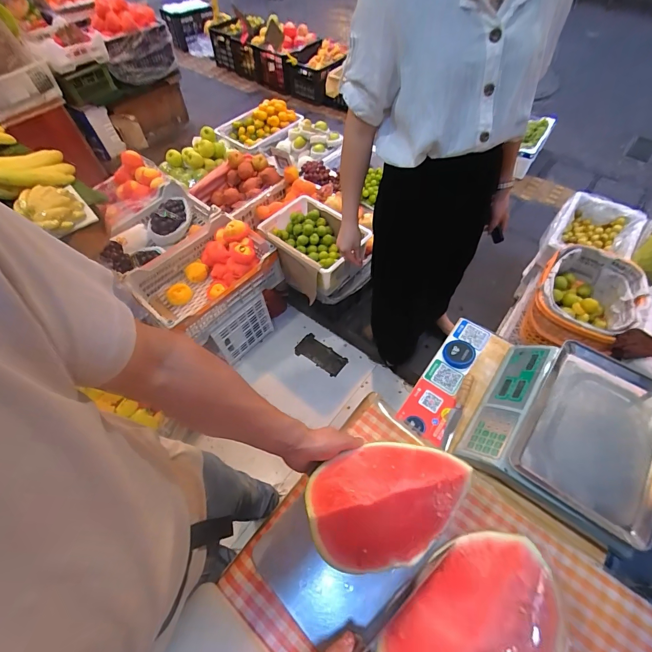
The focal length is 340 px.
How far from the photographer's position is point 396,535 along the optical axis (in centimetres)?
48.8

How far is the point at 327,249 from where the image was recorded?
147.7 centimetres

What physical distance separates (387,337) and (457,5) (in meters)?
1.02

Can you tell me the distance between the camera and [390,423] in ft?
2.10

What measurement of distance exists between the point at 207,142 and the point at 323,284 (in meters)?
1.25

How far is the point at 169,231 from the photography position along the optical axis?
62.64 inches

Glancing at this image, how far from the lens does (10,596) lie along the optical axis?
216 millimetres

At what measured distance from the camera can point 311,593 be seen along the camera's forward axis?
502mm

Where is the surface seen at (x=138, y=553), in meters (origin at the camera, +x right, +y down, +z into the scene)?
(-0.184, 0.222, 0.334)

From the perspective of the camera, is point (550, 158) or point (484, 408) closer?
point (484, 408)

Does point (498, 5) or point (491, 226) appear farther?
point (491, 226)

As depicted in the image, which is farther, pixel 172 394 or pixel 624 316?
pixel 624 316

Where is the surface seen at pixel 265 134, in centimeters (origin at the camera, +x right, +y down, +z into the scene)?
(-38.0, -121.1, 215.5)

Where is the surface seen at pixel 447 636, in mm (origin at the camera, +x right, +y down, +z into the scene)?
(137, 351, 386)

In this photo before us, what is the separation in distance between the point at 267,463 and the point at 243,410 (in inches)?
42.58

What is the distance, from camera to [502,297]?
1648mm

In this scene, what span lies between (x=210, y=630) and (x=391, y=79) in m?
0.95

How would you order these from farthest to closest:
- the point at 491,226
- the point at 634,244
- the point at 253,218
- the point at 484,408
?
the point at 253,218 > the point at 634,244 > the point at 491,226 > the point at 484,408

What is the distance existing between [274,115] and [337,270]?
1.37 metres

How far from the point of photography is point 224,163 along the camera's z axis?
192.8 centimetres

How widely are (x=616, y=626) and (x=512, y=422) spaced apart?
319 millimetres

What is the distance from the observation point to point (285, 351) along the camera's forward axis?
5.620 ft

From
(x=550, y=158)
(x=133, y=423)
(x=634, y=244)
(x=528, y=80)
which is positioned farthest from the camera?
(x=550, y=158)
